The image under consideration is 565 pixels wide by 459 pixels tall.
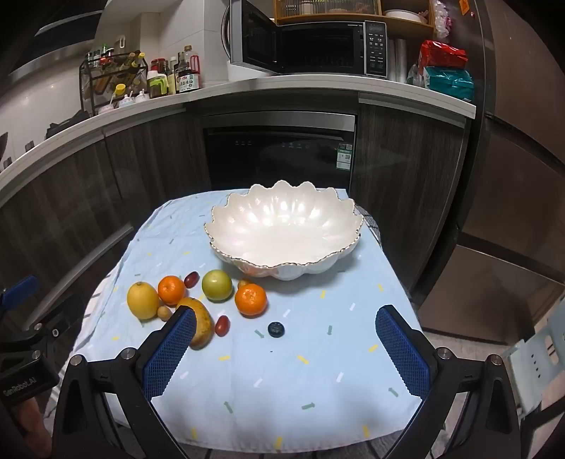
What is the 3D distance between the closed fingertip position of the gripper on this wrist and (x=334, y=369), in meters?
0.160

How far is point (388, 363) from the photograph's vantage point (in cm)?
22.0

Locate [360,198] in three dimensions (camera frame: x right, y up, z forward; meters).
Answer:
(0.236, 0.144, 0.654)

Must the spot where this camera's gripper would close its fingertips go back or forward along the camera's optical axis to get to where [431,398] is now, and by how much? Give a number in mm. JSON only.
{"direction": "back", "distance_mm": 87}

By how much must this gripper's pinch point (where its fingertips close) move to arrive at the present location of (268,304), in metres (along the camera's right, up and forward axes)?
(-0.026, -0.053, 0.182)

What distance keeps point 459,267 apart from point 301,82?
697 mm

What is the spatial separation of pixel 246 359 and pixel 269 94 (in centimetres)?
68.6

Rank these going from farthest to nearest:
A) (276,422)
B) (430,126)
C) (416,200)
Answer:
1. (416,200)
2. (430,126)
3. (276,422)

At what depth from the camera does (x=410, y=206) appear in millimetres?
588

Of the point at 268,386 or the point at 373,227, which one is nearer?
the point at 268,386

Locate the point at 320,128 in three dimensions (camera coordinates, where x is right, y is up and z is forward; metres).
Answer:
(0.102, 0.339, 0.571)

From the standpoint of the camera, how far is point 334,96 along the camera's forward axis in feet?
1.622

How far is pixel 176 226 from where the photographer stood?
0.474 metres

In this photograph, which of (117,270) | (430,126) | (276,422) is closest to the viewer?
(276,422)

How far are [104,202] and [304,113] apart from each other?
26.54 inches

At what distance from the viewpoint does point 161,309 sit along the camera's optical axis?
27.5 cm

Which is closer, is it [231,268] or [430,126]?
[231,268]

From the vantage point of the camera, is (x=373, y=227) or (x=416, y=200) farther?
(x=416, y=200)

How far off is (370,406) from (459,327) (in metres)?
0.744

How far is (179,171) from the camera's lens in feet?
2.483

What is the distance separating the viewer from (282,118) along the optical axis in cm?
59.5

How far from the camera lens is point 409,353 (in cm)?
6.9

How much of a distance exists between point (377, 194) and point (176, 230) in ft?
1.887

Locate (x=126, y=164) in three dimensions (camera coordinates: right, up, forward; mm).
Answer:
(-516, 254, 527)

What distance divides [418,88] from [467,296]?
64.8 cm

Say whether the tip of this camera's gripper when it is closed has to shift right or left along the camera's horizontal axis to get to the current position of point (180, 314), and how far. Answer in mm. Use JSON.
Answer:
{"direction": "left", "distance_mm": 52}

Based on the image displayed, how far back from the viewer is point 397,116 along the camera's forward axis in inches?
17.83
